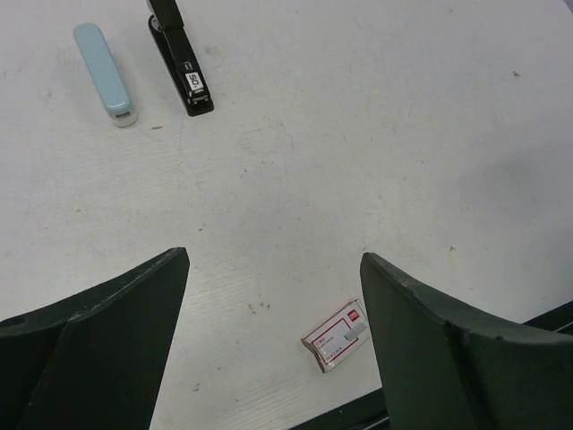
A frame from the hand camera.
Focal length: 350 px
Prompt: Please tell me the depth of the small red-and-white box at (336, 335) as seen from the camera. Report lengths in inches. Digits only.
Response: 13.9

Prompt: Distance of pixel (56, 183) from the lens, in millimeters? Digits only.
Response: 364

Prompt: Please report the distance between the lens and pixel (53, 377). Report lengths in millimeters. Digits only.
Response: 66

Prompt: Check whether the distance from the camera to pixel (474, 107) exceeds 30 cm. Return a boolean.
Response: True

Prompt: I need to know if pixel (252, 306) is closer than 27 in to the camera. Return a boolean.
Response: True

